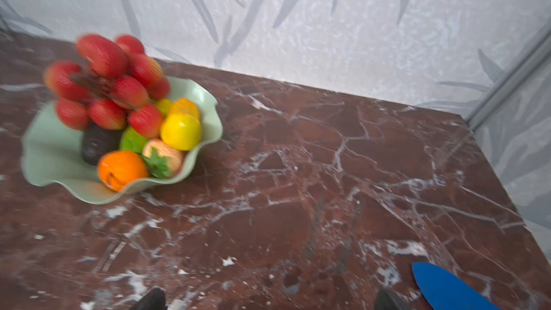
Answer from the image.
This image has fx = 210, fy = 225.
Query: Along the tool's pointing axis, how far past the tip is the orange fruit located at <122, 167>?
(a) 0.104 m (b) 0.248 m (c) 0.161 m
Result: c
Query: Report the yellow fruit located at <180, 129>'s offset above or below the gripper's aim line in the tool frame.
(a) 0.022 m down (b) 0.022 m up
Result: b
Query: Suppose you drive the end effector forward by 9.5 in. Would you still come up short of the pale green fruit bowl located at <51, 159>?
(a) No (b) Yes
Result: a
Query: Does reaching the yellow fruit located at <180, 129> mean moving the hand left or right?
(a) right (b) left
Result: b
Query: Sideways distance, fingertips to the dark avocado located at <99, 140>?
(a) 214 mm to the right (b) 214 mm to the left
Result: b
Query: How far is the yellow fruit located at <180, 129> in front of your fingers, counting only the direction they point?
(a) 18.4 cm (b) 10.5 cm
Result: a
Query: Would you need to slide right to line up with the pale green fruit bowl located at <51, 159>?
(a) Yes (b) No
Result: b
